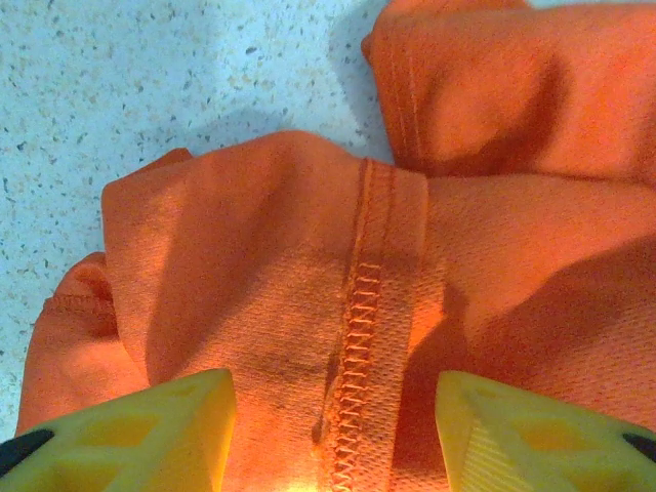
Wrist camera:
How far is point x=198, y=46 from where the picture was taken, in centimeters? About 15.7 cm from the camera.
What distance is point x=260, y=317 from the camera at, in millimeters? I'd say 106 mm.
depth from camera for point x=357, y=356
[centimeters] It's about 9.9 cm away.
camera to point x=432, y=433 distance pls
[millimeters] 100 mm from the camera.
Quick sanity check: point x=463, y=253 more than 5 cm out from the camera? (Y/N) Y
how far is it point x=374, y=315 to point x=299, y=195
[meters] Looks like 0.039 m.
